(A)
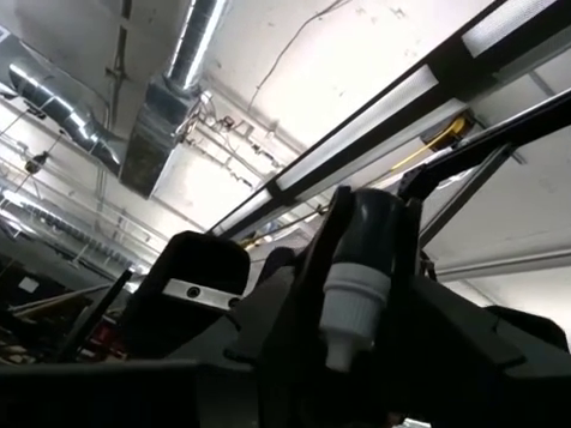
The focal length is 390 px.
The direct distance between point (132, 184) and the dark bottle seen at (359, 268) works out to 463 cm.
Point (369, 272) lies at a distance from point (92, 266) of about 639 cm.
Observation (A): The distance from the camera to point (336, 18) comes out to 205 cm.
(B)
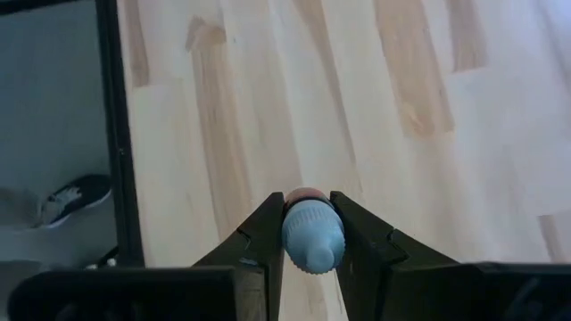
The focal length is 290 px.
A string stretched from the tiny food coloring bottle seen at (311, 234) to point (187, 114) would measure 21 cm.
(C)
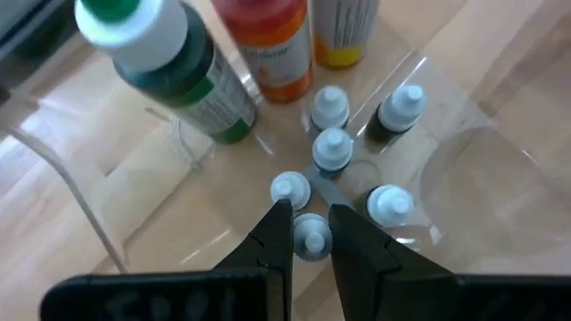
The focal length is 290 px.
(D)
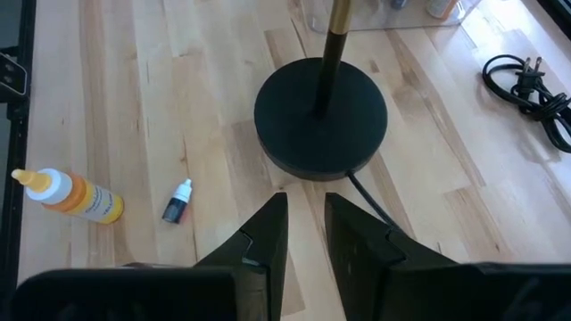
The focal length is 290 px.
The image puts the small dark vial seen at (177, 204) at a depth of 30 cm.
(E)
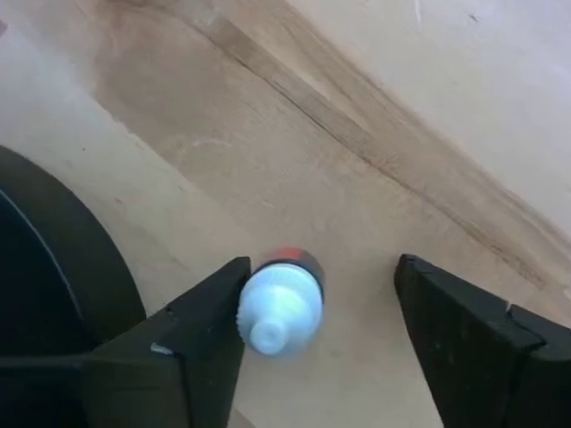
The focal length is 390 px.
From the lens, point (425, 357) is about 9 cm away.
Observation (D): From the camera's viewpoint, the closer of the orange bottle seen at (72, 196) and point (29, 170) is the orange bottle seen at (72, 196).
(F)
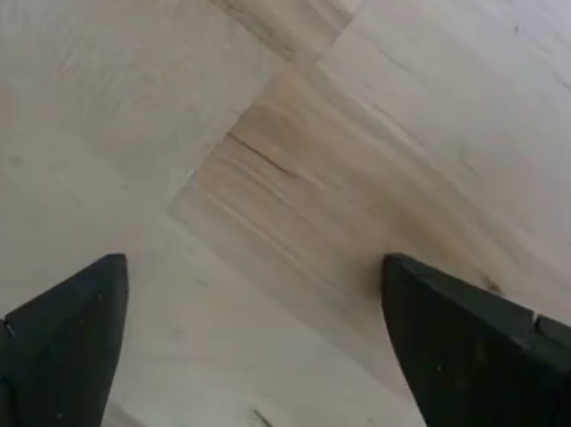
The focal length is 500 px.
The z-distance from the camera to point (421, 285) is 10 cm.
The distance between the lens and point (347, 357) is 12 cm.
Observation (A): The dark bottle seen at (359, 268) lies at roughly 9 cm from the camera.
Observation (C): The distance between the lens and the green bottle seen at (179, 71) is 9 cm.
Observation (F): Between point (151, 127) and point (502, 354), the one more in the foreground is point (502, 354).
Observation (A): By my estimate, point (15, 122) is 458 cm from the camera.
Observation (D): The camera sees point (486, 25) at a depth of 41 cm.
